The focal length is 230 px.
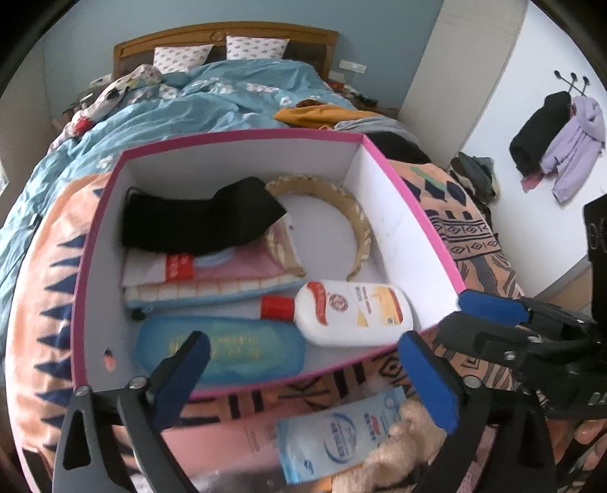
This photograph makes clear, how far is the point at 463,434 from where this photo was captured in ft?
0.141

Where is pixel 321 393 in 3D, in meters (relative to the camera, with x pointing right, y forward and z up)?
(0.016, 0.202, -0.120)

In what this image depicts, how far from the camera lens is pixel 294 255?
253mm

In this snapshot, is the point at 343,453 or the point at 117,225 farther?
the point at 117,225

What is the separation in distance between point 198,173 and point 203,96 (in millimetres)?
773

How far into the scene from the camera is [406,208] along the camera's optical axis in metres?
0.219

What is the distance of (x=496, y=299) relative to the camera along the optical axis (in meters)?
0.118

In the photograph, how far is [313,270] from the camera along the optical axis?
265mm

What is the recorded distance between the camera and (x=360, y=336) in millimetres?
200

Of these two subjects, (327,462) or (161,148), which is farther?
(161,148)

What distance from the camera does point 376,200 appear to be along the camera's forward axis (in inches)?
10.49

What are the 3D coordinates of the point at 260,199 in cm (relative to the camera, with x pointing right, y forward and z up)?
(-4.4, 22.0, 6.7)

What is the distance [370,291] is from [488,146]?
1716 millimetres

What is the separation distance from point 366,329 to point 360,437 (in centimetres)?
10.1

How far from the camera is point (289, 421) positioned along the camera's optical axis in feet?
0.516

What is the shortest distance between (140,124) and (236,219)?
651mm

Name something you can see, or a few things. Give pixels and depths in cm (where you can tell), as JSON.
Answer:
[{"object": "pink-rimmed white box", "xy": [394, 212], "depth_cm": 23.9}, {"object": "rumpled blue duvet", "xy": [205, 102], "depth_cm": 67.1}, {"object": "blue case", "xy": [223, 351], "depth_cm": 17.0}, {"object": "beige headband", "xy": [356, 219], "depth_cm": 29.9}, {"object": "wall", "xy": [506, 112]}, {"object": "red cap", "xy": [277, 308], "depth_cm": 20.7}]

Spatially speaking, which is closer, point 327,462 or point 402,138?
point 327,462
